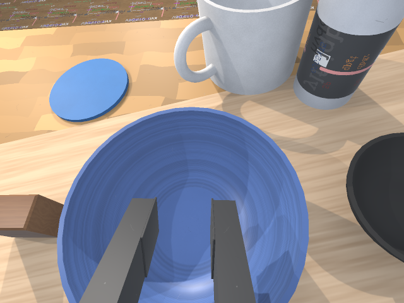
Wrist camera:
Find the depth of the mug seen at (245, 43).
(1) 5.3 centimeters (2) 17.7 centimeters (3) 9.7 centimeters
2
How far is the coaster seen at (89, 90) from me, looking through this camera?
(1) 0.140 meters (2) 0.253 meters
2
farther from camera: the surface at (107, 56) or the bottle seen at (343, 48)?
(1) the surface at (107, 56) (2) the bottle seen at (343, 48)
1
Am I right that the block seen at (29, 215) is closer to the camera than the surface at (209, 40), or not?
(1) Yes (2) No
1
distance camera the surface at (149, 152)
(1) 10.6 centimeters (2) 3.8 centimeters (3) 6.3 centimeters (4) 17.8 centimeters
4
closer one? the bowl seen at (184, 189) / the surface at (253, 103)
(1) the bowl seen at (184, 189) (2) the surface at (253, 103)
1
